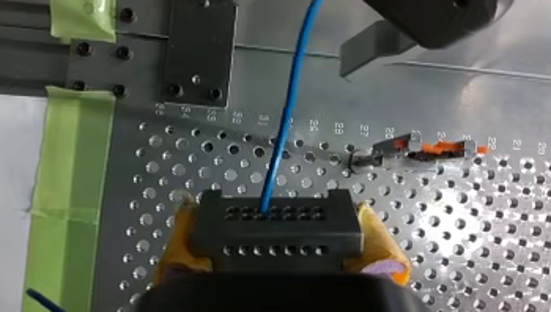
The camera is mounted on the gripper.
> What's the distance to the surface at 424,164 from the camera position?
37.3 cm.
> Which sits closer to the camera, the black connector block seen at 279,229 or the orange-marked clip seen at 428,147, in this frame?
The black connector block.
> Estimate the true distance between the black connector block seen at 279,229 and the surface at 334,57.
28.2 cm.
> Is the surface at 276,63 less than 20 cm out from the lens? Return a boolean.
False
